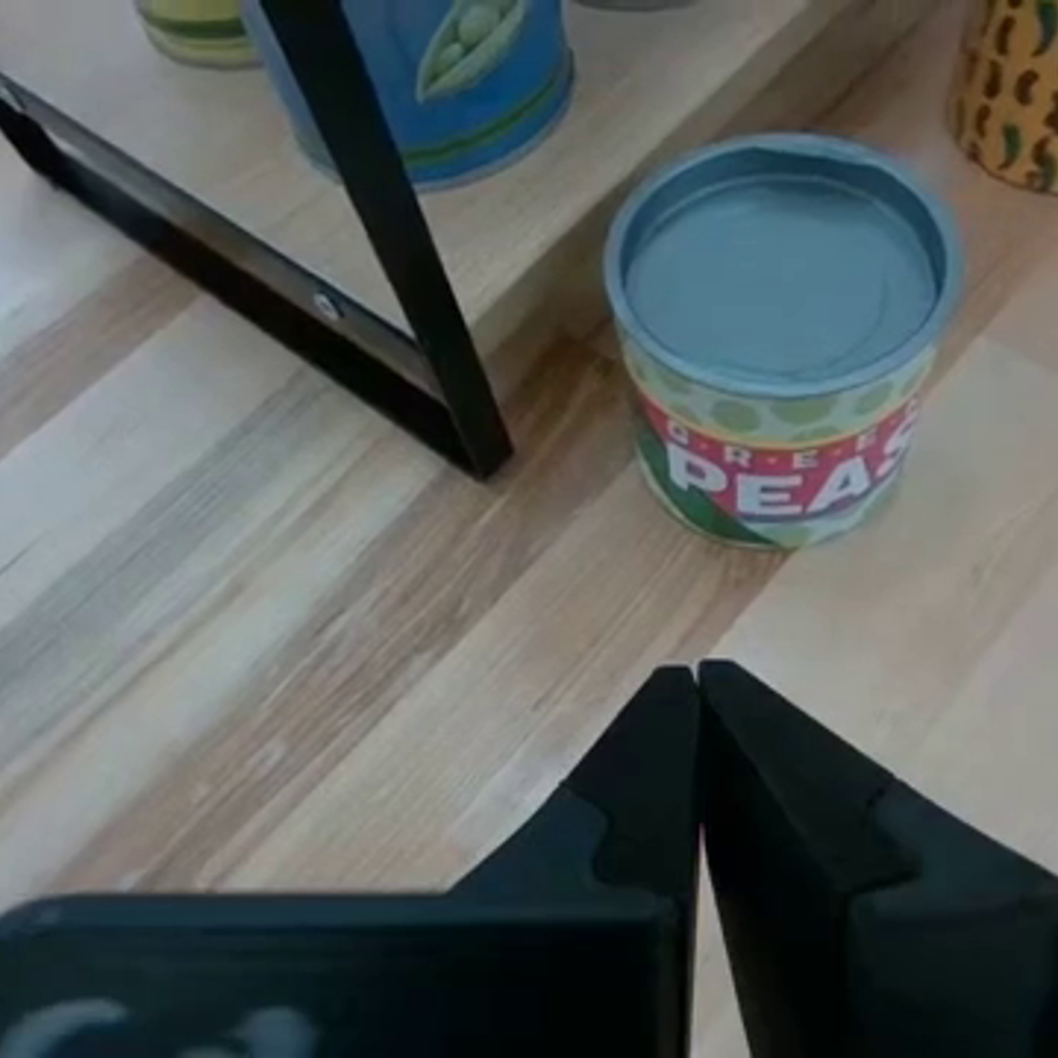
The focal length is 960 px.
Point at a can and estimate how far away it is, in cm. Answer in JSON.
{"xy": [780, 265], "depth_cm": 18.0}
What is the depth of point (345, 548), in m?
0.222
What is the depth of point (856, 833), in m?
0.066
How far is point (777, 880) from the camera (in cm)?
7.3
